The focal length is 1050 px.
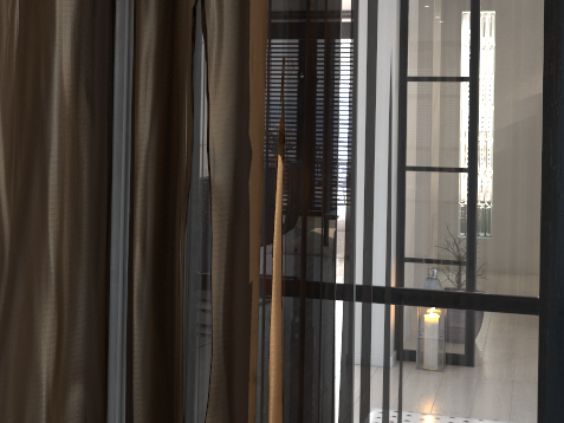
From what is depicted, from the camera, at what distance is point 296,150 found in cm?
155

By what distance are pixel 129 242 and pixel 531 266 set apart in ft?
2.15

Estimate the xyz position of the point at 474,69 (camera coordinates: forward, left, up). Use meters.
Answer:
(1.73, -0.31, 0.23)

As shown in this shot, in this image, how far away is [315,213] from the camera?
5.10ft

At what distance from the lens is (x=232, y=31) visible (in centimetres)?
150

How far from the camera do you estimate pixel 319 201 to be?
155 cm

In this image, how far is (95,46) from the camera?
152 centimetres

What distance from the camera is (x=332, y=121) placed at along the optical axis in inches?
60.3

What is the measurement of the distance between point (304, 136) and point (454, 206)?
36cm

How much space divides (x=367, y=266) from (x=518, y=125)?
0.38 meters

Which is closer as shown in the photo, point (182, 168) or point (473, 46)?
point (182, 168)

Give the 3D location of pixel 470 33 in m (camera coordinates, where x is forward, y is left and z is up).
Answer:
(1.73, -0.31, 0.29)

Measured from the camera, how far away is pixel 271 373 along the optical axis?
1.53m

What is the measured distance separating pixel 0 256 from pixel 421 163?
2.31 feet

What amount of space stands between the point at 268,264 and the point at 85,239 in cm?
27

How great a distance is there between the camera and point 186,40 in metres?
1.48

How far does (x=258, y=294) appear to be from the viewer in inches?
59.7

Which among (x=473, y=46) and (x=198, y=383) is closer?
(x=198, y=383)

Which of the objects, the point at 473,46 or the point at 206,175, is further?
the point at 473,46

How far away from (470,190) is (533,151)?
0.12 meters

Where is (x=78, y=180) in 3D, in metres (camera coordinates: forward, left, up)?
(1.52, 0.30, 0.05)
